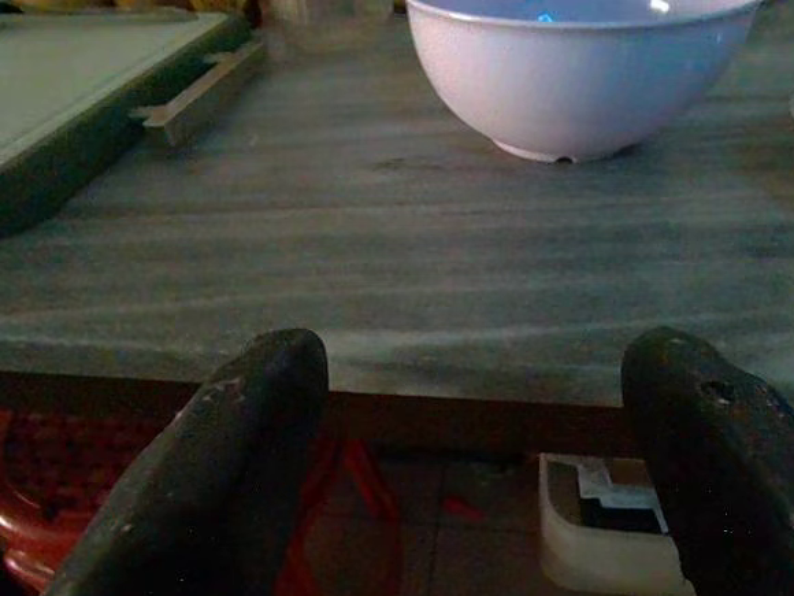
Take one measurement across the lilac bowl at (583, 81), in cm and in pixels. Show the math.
True size: about 11.2 cm
Endpoints: (430, 81), (715, 81)
Size in the image = 715 - 430 = 285 px
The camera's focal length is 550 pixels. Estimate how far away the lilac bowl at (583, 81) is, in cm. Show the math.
Depth = focal length * true size / size in the image = 550 * 11.2 / 285 = 21.6 cm
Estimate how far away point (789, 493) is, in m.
0.059
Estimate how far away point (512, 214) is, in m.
0.216
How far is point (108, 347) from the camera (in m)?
0.171
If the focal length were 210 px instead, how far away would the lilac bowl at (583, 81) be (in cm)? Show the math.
Depth = focal length * true size / size in the image = 210 * 11.2 / 285 = 8.3 cm
